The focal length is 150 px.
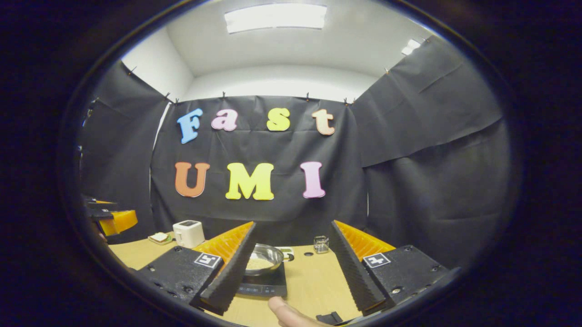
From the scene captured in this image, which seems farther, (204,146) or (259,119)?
(259,119)

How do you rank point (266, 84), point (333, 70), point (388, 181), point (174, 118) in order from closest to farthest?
point (388, 181)
point (174, 118)
point (266, 84)
point (333, 70)

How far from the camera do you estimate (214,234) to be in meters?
0.873

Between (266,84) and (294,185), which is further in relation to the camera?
(266,84)

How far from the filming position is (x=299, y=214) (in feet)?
3.283

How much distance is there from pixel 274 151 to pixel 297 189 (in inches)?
15.21

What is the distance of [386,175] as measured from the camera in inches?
33.28

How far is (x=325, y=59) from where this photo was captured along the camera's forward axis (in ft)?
6.227

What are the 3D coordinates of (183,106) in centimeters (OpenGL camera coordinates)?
(-111.0, 70.0, -103.6)

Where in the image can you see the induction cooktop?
[266,285]

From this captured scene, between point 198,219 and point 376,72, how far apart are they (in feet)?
12.250

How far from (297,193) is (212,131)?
2.997 feet

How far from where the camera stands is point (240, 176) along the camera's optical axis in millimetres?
1045

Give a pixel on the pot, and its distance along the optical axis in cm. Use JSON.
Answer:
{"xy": [263, 260], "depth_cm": 51.5}

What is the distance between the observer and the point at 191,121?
1039mm

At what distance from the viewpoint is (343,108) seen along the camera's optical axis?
4.294 feet

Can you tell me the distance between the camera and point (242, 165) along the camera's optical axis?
42.24 inches

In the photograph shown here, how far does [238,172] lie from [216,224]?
49.1 centimetres

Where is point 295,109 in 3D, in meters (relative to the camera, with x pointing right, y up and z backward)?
(0.031, 0.613, -1.275)
